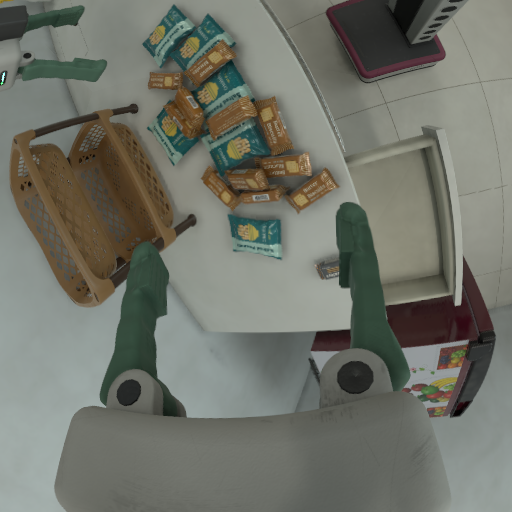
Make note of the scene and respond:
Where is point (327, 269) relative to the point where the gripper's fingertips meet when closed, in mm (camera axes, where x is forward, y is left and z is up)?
(392, -166, -38)

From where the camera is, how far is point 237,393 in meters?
1.033

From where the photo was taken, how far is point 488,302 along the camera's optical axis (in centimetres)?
117.0

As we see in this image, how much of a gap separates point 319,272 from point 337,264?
57 mm

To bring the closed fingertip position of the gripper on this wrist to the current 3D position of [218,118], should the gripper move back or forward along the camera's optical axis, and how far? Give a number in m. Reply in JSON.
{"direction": "forward", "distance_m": 0.276}

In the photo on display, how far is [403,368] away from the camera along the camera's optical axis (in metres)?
0.051

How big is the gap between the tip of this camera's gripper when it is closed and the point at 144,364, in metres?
0.084

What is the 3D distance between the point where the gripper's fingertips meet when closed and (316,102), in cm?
37.8

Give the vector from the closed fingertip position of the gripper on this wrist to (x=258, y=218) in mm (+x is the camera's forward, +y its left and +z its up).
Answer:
(427, -12, 80)

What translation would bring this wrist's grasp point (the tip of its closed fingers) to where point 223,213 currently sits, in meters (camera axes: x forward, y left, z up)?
(0.459, 0.075, 0.098)

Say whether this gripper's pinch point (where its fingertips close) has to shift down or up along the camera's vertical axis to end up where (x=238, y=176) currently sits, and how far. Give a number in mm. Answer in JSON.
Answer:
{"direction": "up", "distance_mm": 153}

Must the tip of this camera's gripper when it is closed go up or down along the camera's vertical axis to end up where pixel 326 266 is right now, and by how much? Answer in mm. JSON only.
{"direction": "down", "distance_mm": 31}

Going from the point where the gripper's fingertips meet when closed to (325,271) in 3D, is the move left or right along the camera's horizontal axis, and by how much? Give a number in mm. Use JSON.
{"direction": "right", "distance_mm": 164}

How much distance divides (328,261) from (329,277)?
0.037 meters

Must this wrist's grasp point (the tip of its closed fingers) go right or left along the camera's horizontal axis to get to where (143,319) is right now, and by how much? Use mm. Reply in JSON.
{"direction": "left", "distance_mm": 43}

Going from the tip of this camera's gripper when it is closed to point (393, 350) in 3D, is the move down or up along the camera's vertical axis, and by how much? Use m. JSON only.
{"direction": "down", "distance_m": 0.034}

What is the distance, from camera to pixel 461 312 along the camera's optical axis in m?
0.498

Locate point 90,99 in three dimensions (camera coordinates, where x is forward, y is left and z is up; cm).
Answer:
(54.9, 54.7, 51.7)

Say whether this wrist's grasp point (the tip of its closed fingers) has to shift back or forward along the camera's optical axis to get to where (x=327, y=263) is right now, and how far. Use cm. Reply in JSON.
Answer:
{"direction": "forward", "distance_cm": 39.2}

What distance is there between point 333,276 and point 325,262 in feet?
0.122
